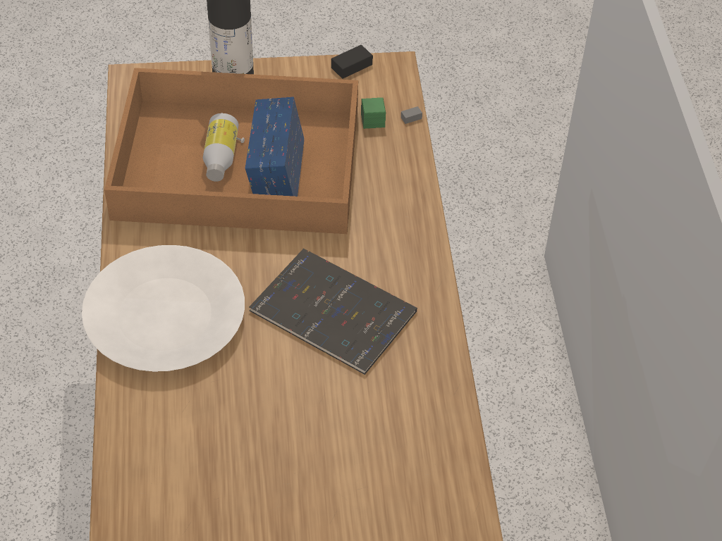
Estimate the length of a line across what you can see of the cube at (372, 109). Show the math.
Actual size: about 5.3 cm
Opposite edges: (372, 98), (374, 127)
Size in pixels = sqrt((374 - 372)^2 + (127 - 98)^2) = 29 px
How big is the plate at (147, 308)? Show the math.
Actual size: about 25.3 cm
Opposite edges: (82, 308), (244, 308)
Size in pixels = 244 - 82 = 162 px
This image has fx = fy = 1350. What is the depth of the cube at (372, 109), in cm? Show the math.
Distance from the camera = focal length * actual size / size in pixels = 1350 * 5.3 / 29 = 246.7 cm
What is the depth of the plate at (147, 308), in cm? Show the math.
Distance from the camera = focal length * actual size / size in pixels = 1350 * 25.3 / 162 = 210.8 cm
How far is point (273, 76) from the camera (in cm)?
240.6
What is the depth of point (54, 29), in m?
3.564
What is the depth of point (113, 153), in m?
2.273
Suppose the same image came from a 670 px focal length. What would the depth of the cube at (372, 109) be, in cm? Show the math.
Distance from the camera = focal length * actual size / size in pixels = 670 * 5.3 / 29 = 122.4 cm
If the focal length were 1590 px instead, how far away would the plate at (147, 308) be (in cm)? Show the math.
Distance from the camera = focal length * actual size / size in pixels = 1590 * 25.3 / 162 = 248.3 cm
